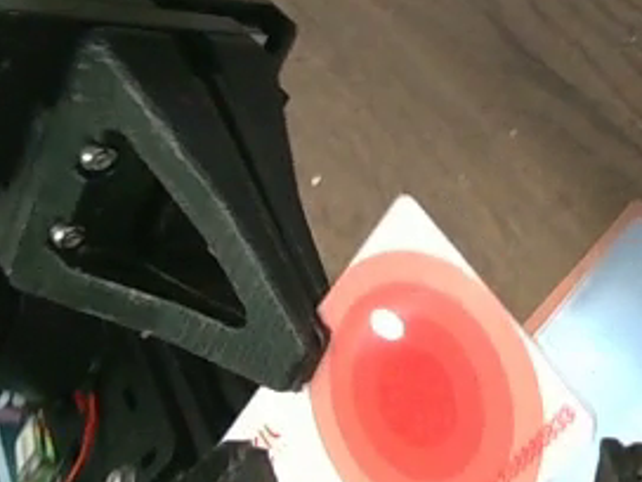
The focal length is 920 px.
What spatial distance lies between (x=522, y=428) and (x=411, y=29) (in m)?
0.326

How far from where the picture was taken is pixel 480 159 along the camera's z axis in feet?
1.302

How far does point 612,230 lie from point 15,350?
27.8cm

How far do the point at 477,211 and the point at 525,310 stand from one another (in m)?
0.051

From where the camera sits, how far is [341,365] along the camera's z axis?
0.594ft

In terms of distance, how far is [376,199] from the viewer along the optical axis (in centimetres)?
42.6

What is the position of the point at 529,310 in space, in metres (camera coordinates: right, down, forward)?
(0.082, 0.027, 0.357)

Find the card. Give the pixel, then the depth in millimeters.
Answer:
(430, 419), 168 millimeters

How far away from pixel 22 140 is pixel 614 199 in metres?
0.228

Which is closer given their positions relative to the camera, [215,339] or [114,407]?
[215,339]

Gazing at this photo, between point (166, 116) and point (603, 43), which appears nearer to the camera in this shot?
point (166, 116)

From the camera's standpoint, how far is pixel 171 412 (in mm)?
446

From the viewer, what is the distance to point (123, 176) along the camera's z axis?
0.676 ft

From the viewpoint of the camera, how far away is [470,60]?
419 mm

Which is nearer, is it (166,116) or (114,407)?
(166,116)

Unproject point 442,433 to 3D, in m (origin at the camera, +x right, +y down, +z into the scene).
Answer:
(0.022, 0.034, 0.166)

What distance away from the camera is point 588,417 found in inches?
5.72

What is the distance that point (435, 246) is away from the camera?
16.4cm
